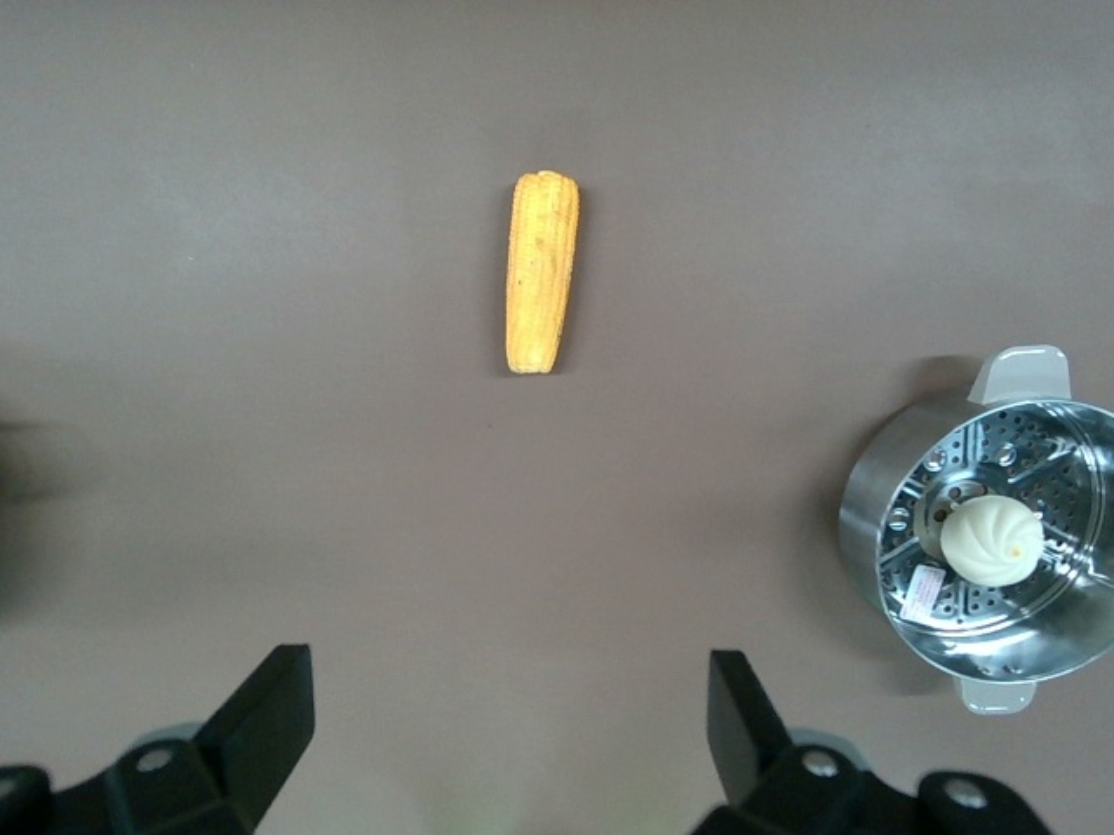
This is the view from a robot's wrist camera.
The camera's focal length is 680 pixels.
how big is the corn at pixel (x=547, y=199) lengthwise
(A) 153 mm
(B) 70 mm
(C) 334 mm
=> A
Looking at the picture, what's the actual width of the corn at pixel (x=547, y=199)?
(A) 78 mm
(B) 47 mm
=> B
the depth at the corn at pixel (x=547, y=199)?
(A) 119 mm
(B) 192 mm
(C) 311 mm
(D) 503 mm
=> D
